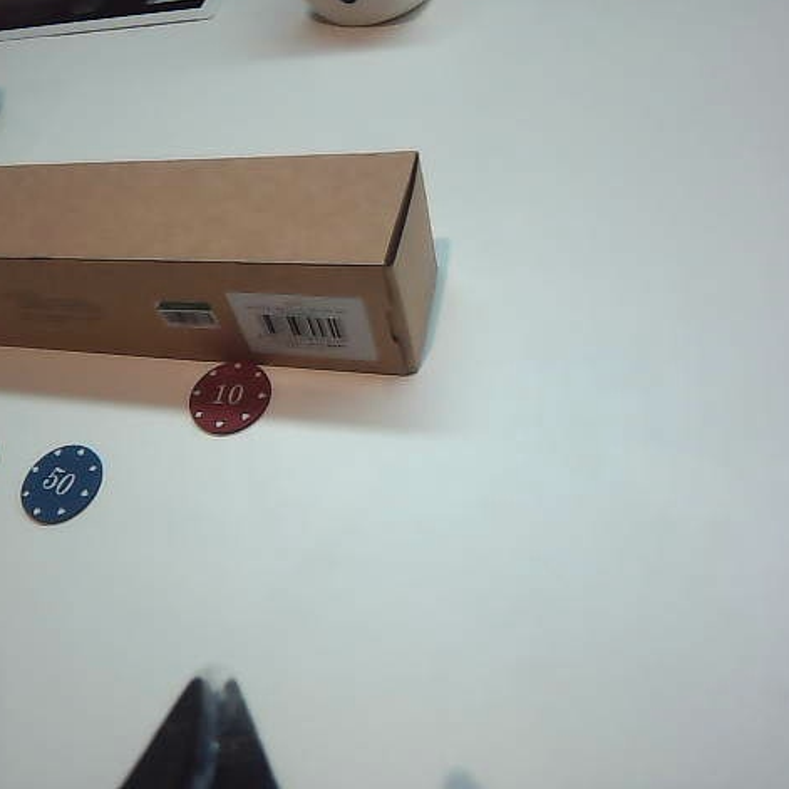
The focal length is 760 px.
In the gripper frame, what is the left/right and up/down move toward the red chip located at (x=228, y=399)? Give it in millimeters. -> In the tool frame, pointing the fingers straight at the red chip located at (x=228, y=399) calls for a shift of 21 mm left and 105 mm down.
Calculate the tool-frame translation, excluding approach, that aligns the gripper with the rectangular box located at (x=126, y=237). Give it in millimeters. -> Move the gripper 64 mm left and 36 mm down.
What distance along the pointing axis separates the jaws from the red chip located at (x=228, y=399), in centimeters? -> I'd say 22.9 cm.
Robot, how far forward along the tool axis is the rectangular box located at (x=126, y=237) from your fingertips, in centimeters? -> About 25.0 cm along the axis.
